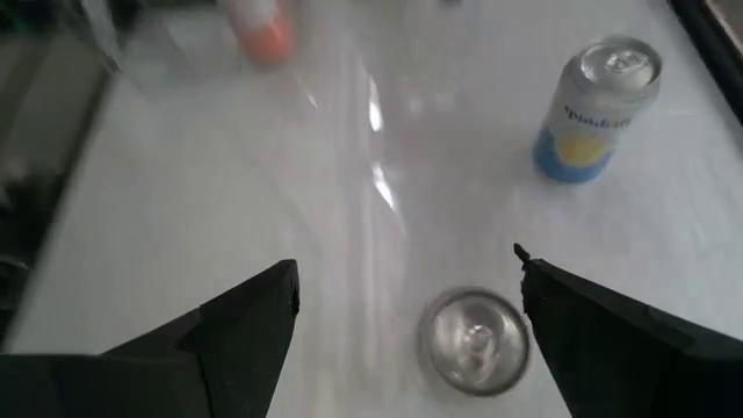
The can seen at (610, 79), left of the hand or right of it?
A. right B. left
A
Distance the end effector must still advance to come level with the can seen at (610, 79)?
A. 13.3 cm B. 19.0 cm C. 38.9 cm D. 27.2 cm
B
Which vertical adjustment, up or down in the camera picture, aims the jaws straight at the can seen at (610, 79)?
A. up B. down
A
